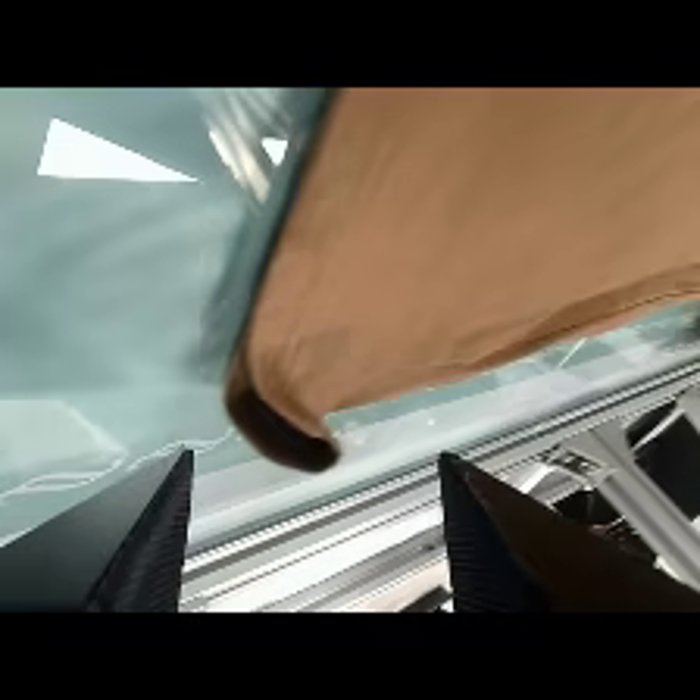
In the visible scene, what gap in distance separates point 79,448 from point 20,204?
83 millimetres

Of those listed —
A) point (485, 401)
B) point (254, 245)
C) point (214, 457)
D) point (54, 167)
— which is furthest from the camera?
point (485, 401)

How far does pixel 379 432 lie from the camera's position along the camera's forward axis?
1.004ft

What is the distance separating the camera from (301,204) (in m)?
0.165

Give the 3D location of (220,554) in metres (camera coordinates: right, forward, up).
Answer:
(-0.043, 0.307, -0.079)

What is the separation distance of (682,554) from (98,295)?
0.381 m

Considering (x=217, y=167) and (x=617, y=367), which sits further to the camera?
(x=617, y=367)

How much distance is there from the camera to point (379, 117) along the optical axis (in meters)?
0.157

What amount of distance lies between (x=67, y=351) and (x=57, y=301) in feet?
0.054

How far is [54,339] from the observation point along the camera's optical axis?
15.3cm

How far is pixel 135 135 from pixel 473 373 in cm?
20.2

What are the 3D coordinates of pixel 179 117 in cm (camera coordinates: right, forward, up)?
(-2.5, 12.8, 4.2)

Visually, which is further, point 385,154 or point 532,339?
point 532,339

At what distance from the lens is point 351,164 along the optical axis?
0.163 m

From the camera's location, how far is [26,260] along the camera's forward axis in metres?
0.133

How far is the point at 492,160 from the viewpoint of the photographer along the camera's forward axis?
19.4 centimetres

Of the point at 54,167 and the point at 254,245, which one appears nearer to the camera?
the point at 54,167

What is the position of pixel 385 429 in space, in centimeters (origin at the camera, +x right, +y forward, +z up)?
(2.4, 30.6, -2.7)

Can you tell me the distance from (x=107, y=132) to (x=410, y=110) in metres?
0.068

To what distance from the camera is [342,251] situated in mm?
187

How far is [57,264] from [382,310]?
0.359 ft

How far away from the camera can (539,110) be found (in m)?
0.188

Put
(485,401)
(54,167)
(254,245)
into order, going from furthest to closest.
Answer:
(485,401), (254,245), (54,167)
